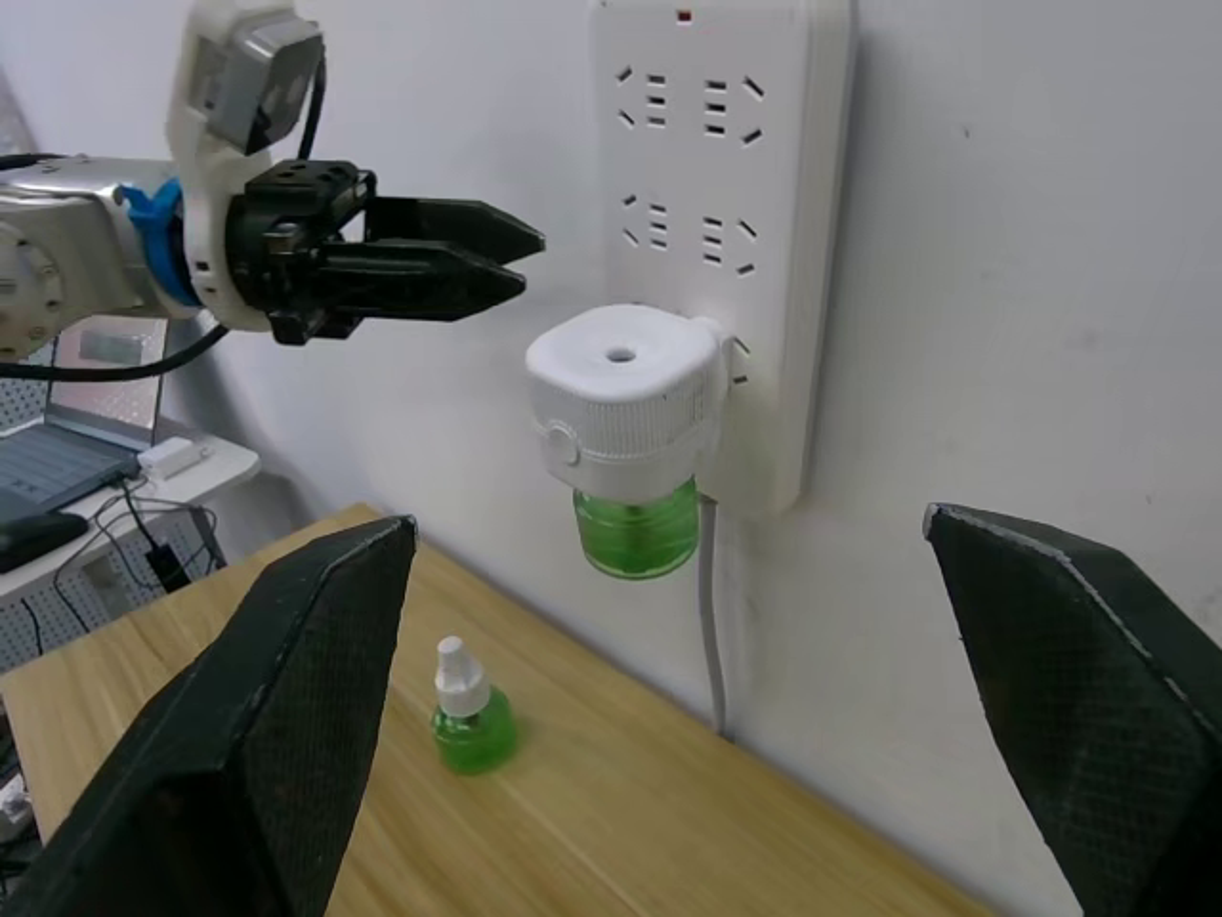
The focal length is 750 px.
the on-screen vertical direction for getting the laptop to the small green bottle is down
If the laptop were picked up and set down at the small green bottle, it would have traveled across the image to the right.
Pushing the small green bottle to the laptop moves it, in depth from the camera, farther
